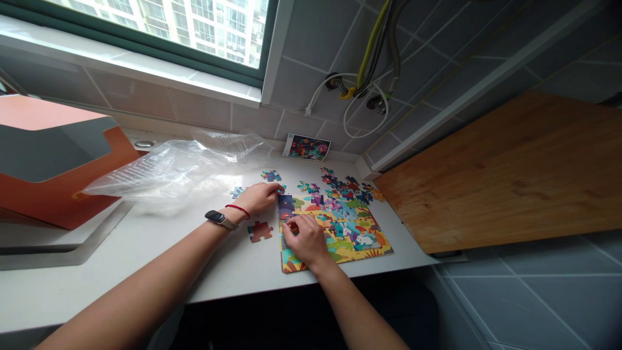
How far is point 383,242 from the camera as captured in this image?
0.430 metres

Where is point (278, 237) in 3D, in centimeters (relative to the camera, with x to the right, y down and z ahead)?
(-6.7, 20.8, 35.2)

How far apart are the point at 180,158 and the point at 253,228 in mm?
271

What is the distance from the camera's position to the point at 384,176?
25.33 inches

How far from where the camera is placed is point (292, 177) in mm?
524

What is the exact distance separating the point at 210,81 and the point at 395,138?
66.8cm

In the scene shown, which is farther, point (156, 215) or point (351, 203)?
point (351, 203)

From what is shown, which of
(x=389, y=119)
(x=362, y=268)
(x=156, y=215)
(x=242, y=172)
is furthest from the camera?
(x=389, y=119)

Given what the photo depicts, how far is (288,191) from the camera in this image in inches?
18.68

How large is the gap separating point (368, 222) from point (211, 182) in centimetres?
49.6

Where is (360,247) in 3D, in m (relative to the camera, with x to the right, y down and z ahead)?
(0.143, 0.267, 0.396)

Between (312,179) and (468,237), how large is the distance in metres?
0.465

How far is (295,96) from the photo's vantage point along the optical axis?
0.441 m

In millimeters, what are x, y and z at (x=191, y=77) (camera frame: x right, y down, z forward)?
(-320, -342, 420)

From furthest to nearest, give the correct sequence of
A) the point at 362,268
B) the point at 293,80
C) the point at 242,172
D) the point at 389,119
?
the point at 389,119
the point at 242,172
the point at 293,80
the point at 362,268

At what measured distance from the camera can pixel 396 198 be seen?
1.867 ft

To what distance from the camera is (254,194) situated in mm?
336

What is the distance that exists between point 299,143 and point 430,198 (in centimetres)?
50.0

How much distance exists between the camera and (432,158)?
1.625ft

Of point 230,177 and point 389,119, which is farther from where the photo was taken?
point 389,119

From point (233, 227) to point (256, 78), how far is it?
572mm

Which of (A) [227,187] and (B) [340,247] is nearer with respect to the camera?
(B) [340,247]

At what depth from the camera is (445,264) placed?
1.526 feet
